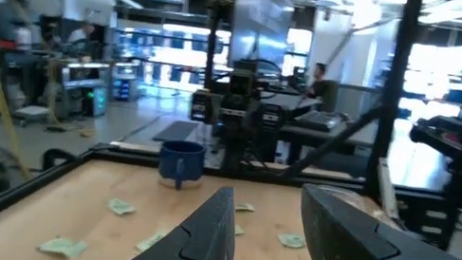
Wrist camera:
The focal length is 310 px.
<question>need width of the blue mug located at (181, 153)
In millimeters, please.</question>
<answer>97 mm</answer>
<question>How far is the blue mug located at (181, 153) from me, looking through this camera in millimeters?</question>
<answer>649 mm</answer>
